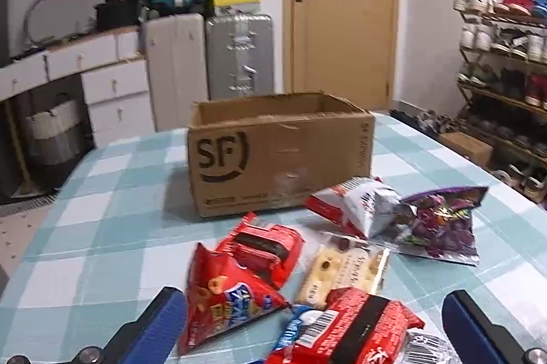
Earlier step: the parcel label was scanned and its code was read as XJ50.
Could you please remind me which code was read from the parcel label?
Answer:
The code was XJ50.
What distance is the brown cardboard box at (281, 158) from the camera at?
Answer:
approximately 36.2 cm
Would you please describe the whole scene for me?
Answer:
Several colourful snack packets lie on a table with a blue-and-white checked cover, in front of a cardboard box marked SF. Behind the table are white drawers, suitcases and a wooden door, with a rack of shoes on the right. Two dark gripper fingers show at the bottom edge.
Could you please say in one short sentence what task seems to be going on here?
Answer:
The gripper seems to be picking up packaged snacks, perhaps to put them in the carton.
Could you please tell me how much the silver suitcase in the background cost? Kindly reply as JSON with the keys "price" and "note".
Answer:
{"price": null, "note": "The price can't be told from the photo."}
